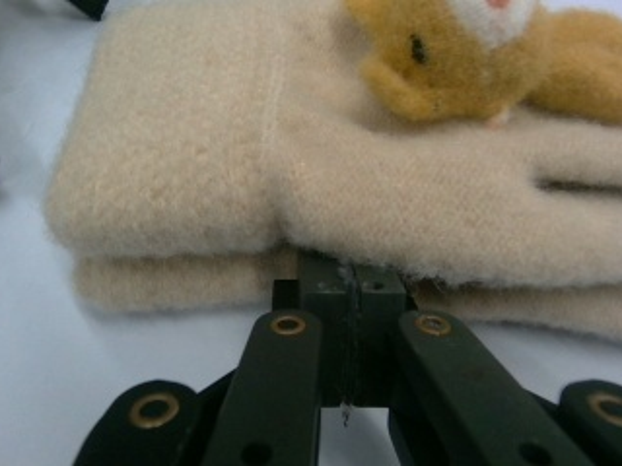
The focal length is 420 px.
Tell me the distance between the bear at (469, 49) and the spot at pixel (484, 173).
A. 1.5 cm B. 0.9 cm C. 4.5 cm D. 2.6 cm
D
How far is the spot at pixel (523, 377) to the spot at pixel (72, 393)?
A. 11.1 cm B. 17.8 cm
A
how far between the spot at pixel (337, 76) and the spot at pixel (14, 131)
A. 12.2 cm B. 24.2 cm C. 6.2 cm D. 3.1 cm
A
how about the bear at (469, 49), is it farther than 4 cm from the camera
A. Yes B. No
A
